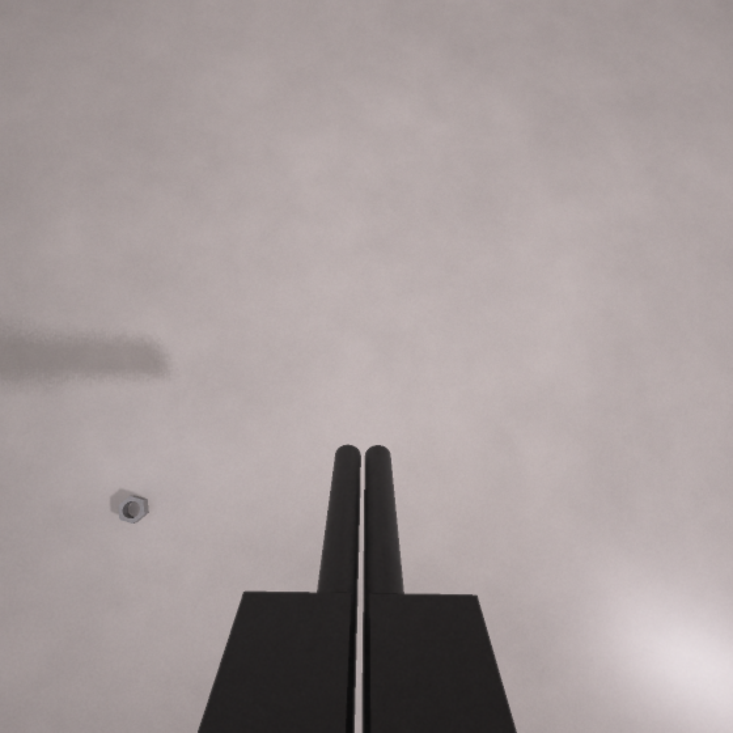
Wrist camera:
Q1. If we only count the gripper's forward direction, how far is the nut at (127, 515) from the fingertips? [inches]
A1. approx. 1.7 inches

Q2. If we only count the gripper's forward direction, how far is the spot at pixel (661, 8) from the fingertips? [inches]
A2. approx. 9.3 inches

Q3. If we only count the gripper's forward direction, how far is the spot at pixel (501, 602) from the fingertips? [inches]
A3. approx. 1.6 inches

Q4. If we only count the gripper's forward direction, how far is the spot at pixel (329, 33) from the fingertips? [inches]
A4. approx. 7.5 inches

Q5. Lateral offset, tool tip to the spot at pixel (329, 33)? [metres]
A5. 0.020 metres left

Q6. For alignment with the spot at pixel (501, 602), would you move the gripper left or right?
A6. right

